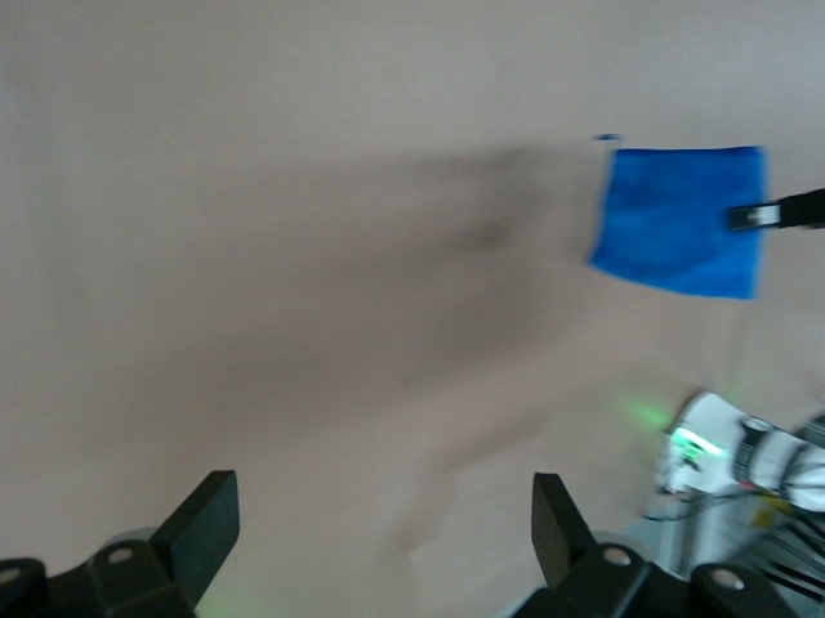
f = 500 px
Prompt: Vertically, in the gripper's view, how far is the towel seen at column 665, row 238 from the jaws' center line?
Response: Up 10.8cm

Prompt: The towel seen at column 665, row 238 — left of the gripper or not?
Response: No

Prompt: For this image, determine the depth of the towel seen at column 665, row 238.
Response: 48.6cm

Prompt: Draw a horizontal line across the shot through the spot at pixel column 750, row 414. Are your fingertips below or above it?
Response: Below

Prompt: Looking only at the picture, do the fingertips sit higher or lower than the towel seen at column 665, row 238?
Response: Lower

